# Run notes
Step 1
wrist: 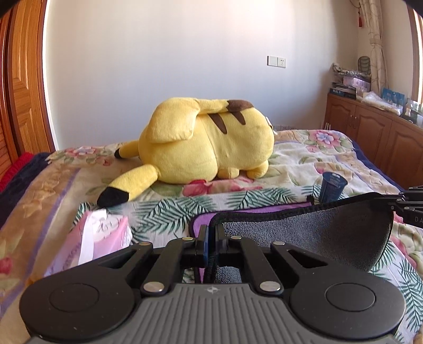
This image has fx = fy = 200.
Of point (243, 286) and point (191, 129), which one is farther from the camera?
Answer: Point (191, 129).
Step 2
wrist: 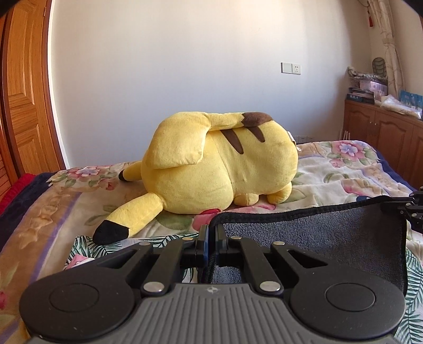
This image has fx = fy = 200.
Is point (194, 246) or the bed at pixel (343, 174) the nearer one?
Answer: Point (194, 246).
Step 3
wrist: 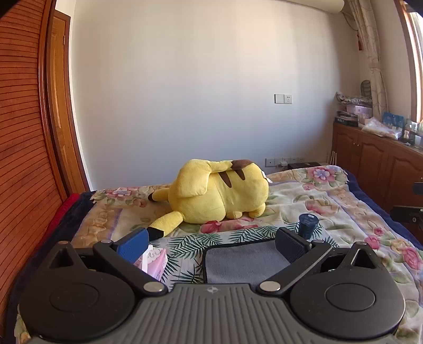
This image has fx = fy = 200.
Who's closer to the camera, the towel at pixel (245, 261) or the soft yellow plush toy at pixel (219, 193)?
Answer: The towel.
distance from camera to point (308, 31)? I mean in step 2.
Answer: Around 105.6 centimeters.
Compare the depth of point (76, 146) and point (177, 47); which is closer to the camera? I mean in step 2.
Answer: Point (177, 47).
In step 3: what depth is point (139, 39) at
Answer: Around 120.5 centimeters.
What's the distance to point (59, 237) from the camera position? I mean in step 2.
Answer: Around 32.7 centimeters.
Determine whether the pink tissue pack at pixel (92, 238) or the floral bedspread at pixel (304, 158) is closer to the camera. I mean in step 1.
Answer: The pink tissue pack.
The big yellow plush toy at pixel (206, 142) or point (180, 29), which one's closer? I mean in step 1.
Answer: The big yellow plush toy at pixel (206, 142).
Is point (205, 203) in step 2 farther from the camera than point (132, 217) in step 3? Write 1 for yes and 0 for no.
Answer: 0
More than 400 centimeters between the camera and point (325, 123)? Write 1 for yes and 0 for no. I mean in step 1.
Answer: 0
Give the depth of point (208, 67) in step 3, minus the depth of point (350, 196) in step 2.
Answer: 91.9 centimeters.
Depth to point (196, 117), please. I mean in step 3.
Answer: Around 154.1 centimeters.
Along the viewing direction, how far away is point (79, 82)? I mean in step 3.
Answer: Around 127.8 centimeters.
